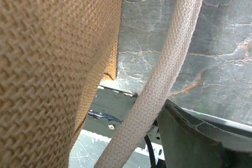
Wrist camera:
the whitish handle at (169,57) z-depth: 11.6 centimetres
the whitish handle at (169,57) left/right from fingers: 3.2 centimetres right
